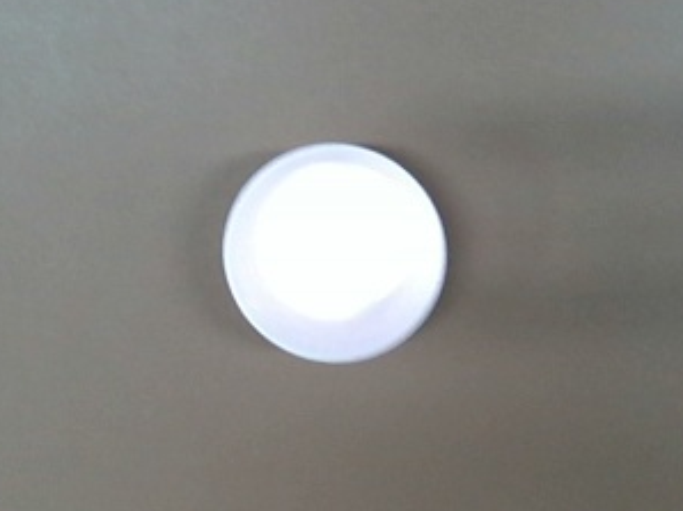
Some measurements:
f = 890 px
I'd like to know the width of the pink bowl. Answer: It's about 12.8 cm across.
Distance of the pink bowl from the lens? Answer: The pink bowl sits about 51.3 cm away.
